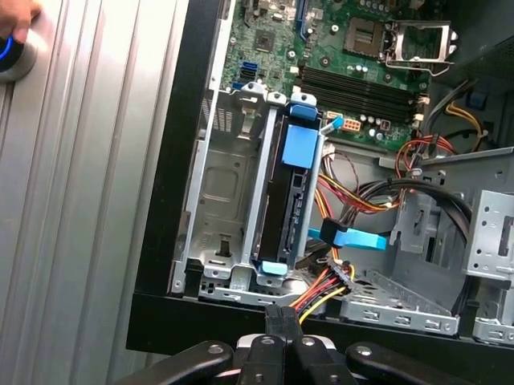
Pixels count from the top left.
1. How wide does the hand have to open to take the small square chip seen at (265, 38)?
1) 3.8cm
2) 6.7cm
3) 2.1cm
3
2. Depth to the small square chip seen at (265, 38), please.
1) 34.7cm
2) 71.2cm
1
